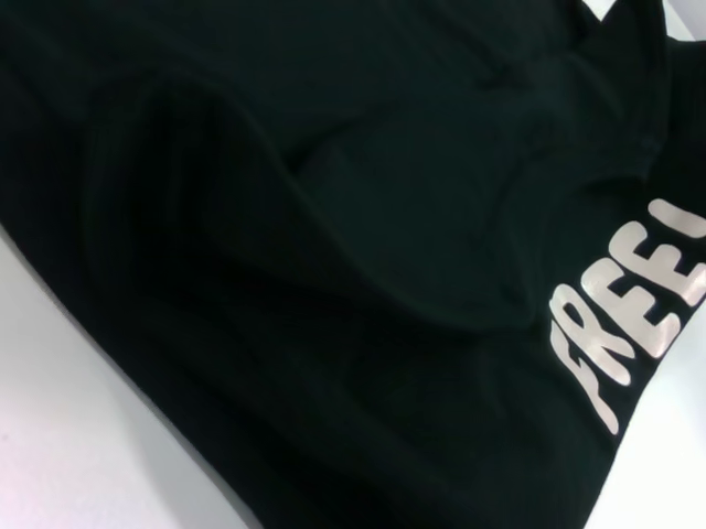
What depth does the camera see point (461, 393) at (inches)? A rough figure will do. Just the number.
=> 9
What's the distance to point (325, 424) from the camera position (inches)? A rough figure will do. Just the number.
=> 7
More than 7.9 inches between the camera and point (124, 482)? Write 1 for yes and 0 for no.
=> 0
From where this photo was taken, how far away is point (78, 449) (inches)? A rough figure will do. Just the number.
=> 6
